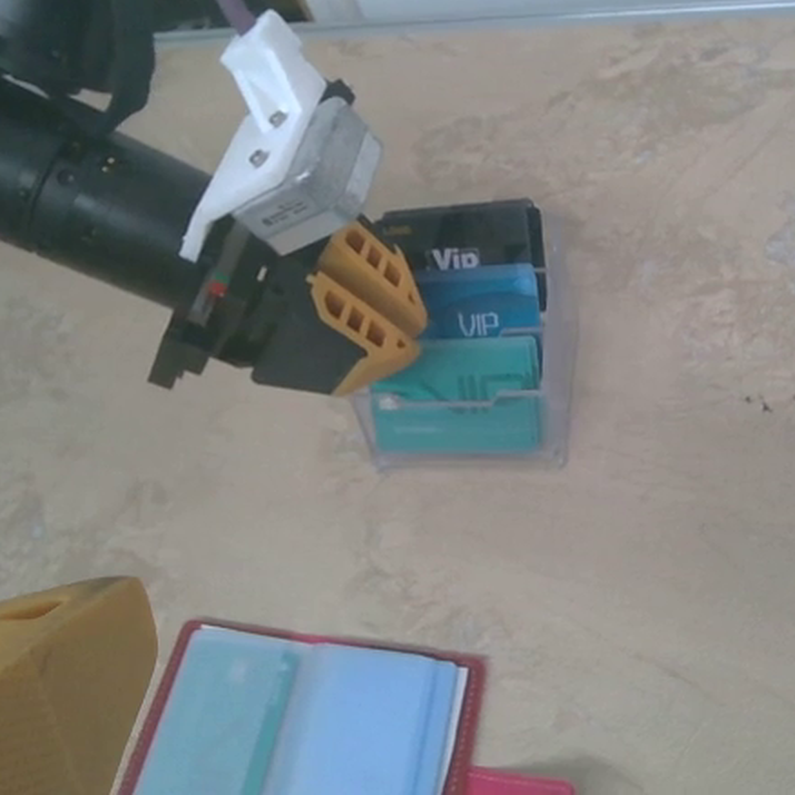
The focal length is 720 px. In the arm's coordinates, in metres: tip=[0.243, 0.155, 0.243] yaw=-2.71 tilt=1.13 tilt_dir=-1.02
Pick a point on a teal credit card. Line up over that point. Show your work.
Teal credit card: at (476, 372)
Where the gripper would land: below the picture
Error right in the picture ≈ -0.066 m
Error up in the picture ≈ 0.180 m
Picture right, in the arm's axes = (cos(yaw), sin(yaw)) = (cos(-2.71), sin(-2.71)) = (-0.908, -0.418)
Picture up, in the arm's axes = (-sin(yaw), cos(yaw)) = (0.418, -0.908)
Move = error right * picture right + error up * picture up = -0.066 * (-0.908, -0.418) + 0.180 * (0.418, -0.908) = (0.135, -0.136) m
Goal = tip + move = (0.243, 0.155) + (0.135, -0.136) = (0.378, 0.019) m
Length of the move = sqrt(0.135^2 + (-0.136)^2) = 0.192 m
Lined up before the move (within 0.02 m)? 0.192 >= 0.02, so no
